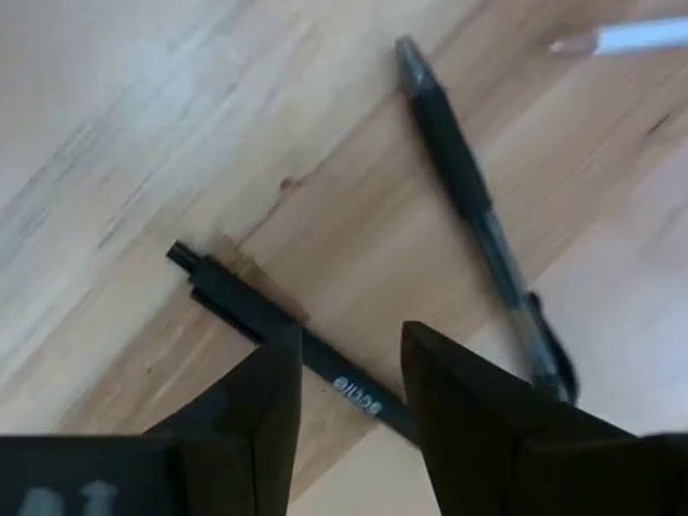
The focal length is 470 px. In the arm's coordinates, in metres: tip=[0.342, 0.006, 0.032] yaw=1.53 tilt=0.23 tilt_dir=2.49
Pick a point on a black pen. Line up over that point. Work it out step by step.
Black pen: at (242, 298)
Spot straight below the gripper: (322, 302)
Offset right in the picture ~ -0.025 m
Offset up in the picture ~ 0.003 m
Picture right, in the arm's axes = (cos(yaw), sin(yaw)) = (cos(1.53), sin(1.53)) = (0.041, 0.999)
Picture up, in the arm's axes = (-sin(yaw), cos(yaw)) = (-0.999, 0.041)
Move = offset right * picture right + offset up * picture up = -0.025 * (0.041, 0.999) + 0.003 * (-0.999, 0.041) = (-0.004, -0.025) m
Goal = tip + move = (0.342, 0.006) + (-0.004, -0.025) = (0.338, -0.019) m
Distance to move = sqrt((-0.004)**2 + (-0.025)**2) = 0.025 m
Lined up already (within 0.02 m)? 0.025 >= 0.02, so no
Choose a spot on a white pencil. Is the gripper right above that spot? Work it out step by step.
White pencil: at (661, 35)
Spot straight below the gripper: (322, 302)
Offset right in the picture ~ 0.100 m
Offset up in the picture ~ 0.080 m
Picture right, in the arm's axes = (cos(yaw), sin(yaw)) = (cos(1.53), sin(1.53)) = (0.041, 0.999)
Picture up, in the arm's axes = (-sin(yaw), cos(yaw)) = (-0.999, 0.041)
Move = offset right * picture right + offset up * picture up = 0.100 * (0.041, 0.999) + 0.080 * (-0.999, 0.041) = (-0.076, 0.103) m
Goal = tip + move = (0.342, 0.006) + (-0.076, 0.103) = (0.266, 0.109) m
Distance to move = sqrt((-0.076)**2 + 0.103**2) = 0.128 m
Lined up (within 0.02 m)? 0.128 >= 0.02, so no
